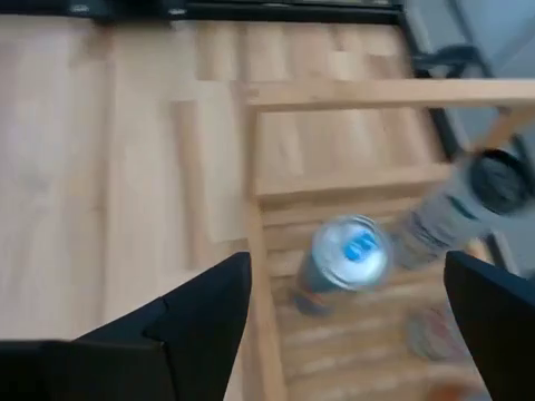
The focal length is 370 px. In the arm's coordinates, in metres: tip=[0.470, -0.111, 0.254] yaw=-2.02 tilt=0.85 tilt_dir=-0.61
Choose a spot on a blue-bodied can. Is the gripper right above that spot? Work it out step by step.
Blue-bodied can: at (344, 266)
Where the gripper would land: (278, 346)
Gap right in the picture ≈ 0.029 m
Gap up in the picture ≈ 0.037 m
Picture right, in the arm's axes = (cos(yaw), sin(yaw)) = (cos(-2.02), sin(-2.02)) = (-0.434, -0.901)
Picture up, in the arm's axes = (-sin(yaw), cos(yaw)) = (0.901, -0.434)
Move = gap right × picture right + gap up × picture up = 0.029 × (-0.434, -0.901) + 0.037 × (0.901, -0.434) = (0.021, -0.042) m
Goal = tip + move = (0.470, -0.111) + (0.021, -0.042) = (0.491, -0.153) m
Length of the move = √(0.021² + (-0.042)²) = 0.047 m
Lined up (within 0.02 m)? 0.047 ≥ 0.02, so no
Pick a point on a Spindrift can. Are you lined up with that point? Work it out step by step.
Spindrift can: at (485, 193)
Where the gripper would land: (278, 346)
Gap right in the picture ≈ 0.127 m
Gap up in the picture ≈ 0.090 m
Picture right, in the arm's axes = (cos(yaw), sin(yaw)) = (cos(-2.02), sin(-2.02)) = (-0.434, -0.901)
Picture up, in the arm's axes = (-sin(yaw), cos(yaw)) = (0.901, -0.434)
Move = gap right × picture right + gap up × picture up = 0.127 × (-0.434, -0.901) + 0.090 × (0.901, -0.434) = (0.026, -0.153) m
Goal = tip + move = (0.470, -0.111) + (0.026, -0.153) = (0.496, -0.264) m
Length of the move = √(0.026² + (-0.153)²) = 0.155 m
Lined up (within 0.02 m)? 0.155 ≥ 0.02, so no
